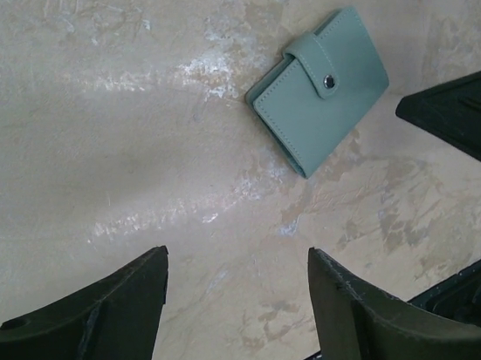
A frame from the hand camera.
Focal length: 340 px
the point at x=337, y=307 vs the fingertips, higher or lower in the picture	lower
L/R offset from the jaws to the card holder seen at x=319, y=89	5.3 cm to the right
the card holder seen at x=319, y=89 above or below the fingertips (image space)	above
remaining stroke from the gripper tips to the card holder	12.9 cm
